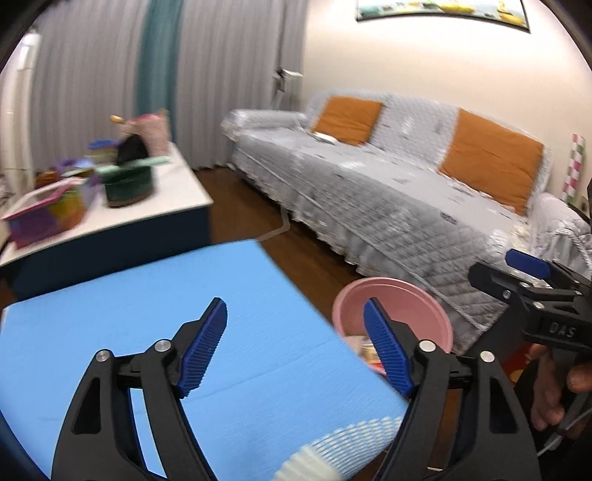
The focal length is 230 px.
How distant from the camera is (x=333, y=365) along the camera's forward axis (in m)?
0.268

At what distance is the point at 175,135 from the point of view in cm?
174.0

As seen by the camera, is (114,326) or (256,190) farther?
(256,190)

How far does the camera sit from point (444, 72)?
88.4cm

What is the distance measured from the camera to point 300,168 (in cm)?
100.8

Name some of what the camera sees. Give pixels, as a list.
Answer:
- bin (392,315)

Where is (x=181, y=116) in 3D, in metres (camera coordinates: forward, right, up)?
(1.677, -1.064, 1.145)

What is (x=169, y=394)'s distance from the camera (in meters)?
0.049

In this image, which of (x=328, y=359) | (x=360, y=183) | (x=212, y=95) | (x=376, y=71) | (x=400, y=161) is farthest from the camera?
(x=212, y=95)

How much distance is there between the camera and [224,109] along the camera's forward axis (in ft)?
6.146

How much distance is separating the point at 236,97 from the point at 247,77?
255 mm

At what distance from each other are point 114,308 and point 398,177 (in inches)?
35.13

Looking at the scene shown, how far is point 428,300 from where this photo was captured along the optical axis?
0.434 metres

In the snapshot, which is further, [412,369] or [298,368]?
[298,368]

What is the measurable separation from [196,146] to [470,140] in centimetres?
218.5

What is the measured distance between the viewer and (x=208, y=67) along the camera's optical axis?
1545 mm

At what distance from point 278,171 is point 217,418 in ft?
3.764

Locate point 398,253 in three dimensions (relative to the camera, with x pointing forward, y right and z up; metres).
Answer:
(0.677, 0.325, -0.039)
